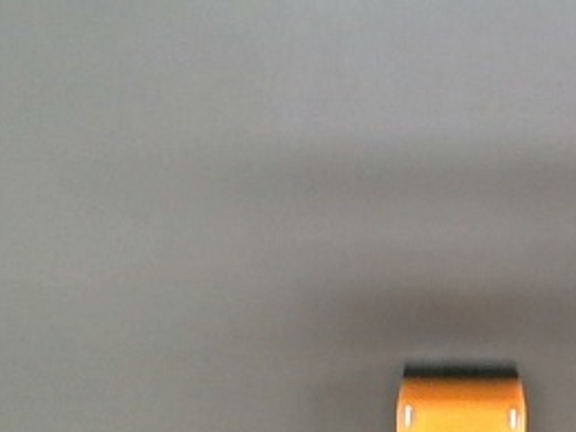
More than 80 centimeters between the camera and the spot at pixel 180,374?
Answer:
nope
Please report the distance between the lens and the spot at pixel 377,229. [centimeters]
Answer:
About 52.4 centimeters.
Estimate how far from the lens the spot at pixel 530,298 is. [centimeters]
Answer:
Roughly 51.6 centimeters.
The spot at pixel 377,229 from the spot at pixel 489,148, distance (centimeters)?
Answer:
About 8.3 centimeters, straight-line.
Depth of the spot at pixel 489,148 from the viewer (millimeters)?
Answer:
I'd say 500 millimeters.
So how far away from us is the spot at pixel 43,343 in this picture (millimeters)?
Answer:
580 millimeters or so.
